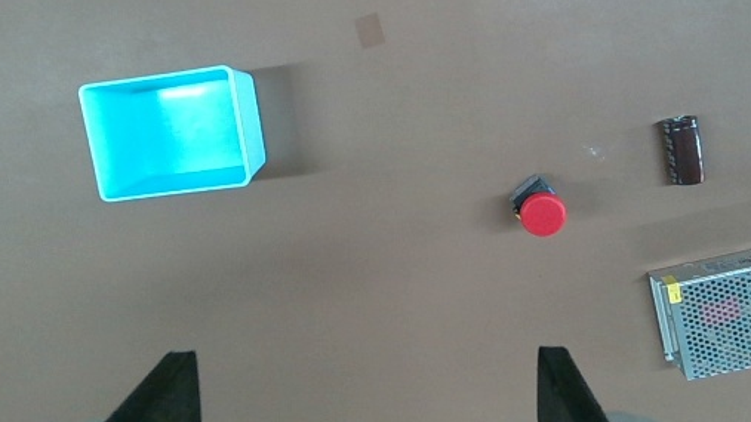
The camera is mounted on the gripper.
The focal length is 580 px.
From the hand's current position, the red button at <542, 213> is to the right.
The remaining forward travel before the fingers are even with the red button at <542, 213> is 328 millimetres.
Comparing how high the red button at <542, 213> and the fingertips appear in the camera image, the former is higher.
